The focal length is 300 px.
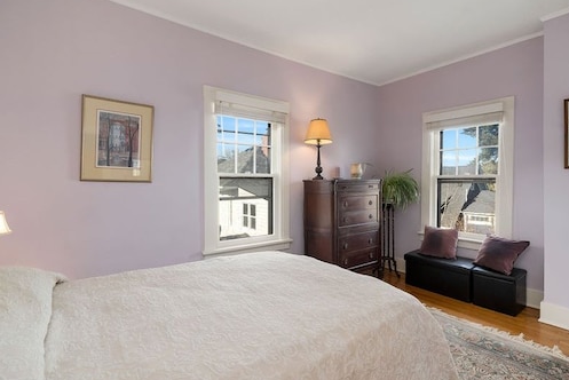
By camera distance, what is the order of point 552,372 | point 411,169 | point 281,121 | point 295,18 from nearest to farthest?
1. point 552,372
2. point 295,18
3. point 281,121
4. point 411,169

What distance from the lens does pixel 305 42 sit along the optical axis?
318 centimetres

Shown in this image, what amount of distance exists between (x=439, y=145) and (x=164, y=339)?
12.9 ft

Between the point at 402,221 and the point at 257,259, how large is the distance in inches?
115

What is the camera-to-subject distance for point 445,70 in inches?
146

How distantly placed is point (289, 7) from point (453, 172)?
279 cm

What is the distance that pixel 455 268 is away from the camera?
3.21 m

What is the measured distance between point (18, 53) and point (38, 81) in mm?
202

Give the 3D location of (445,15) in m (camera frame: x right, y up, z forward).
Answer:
(1.44, 1.56, 2.64)

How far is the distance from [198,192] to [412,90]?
3175 mm

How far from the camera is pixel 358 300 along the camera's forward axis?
4.49ft

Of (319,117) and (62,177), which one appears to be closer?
(62,177)

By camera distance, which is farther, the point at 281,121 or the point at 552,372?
the point at 281,121

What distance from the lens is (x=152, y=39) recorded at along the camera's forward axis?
2.65 meters

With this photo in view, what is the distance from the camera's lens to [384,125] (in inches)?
176

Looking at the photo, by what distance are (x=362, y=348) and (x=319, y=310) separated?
9.1 inches

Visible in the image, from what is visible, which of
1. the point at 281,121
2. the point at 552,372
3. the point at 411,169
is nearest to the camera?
the point at 552,372

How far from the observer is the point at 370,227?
3.61 m

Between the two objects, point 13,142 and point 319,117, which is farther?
point 319,117

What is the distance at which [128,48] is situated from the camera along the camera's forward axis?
2.54 m

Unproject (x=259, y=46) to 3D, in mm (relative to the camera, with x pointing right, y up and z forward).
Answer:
(-267, 1550, 3252)

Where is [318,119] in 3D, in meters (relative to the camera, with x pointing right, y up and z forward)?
(0.41, 0.83, 3.54)

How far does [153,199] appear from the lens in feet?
8.73
